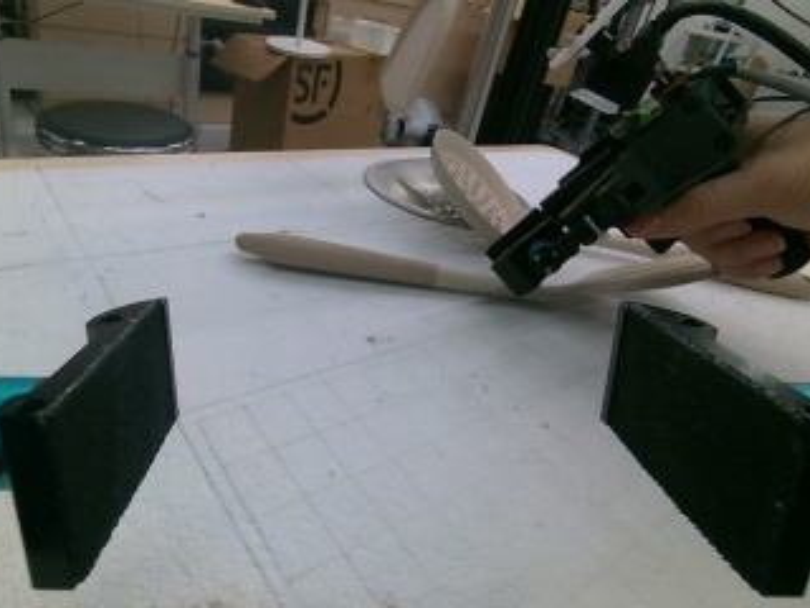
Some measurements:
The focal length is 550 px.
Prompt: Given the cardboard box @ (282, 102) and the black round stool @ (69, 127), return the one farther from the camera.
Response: The cardboard box.

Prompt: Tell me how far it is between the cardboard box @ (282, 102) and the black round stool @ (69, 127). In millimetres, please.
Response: 871 mm.

